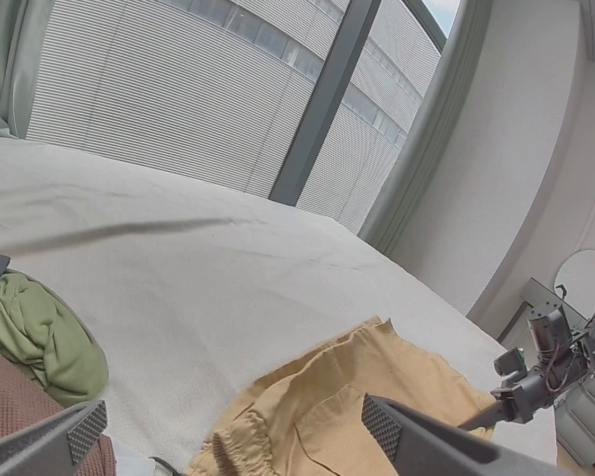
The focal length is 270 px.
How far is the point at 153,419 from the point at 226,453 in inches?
3.50

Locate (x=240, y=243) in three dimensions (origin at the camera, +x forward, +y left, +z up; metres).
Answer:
(0.610, 0.126, -0.011)

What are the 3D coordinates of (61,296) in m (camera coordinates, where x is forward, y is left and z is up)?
(0.215, 0.246, -0.059)

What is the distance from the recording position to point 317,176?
1620 millimetres

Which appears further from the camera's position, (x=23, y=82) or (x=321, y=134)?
(x=321, y=134)

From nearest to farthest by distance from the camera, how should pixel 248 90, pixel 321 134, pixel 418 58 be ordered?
pixel 248 90 → pixel 321 134 → pixel 418 58

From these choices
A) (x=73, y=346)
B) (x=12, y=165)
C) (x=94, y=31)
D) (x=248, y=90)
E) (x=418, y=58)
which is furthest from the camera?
(x=418, y=58)

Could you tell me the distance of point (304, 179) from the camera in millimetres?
1531

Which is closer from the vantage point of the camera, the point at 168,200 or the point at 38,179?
the point at 38,179

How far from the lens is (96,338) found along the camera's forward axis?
0.201 meters

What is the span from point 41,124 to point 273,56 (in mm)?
1084

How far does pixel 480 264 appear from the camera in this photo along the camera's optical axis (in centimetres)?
183.3

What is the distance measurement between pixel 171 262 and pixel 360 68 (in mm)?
1587

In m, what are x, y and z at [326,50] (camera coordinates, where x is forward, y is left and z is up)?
(1.411, -0.206, 1.043)

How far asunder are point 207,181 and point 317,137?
626mm

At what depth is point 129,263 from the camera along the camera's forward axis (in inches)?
13.08

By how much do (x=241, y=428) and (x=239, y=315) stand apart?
0.230 meters

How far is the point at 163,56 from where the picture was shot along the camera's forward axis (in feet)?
3.004

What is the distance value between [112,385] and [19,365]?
3.09 inches

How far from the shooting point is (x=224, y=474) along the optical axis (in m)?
0.121

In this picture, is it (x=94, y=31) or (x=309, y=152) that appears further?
(x=309, y=152)

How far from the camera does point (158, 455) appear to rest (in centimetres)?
14.3

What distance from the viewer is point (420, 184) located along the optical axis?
80.44 inches
